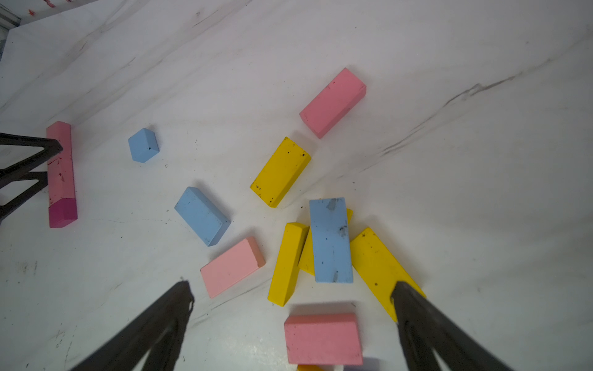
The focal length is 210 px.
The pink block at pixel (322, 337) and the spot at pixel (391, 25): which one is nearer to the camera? pink block at pixel (322, 337)
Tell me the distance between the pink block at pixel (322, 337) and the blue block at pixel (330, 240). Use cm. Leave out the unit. 7.5
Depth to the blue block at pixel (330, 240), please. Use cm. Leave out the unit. 16.3
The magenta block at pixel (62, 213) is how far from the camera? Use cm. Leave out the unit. 27.9
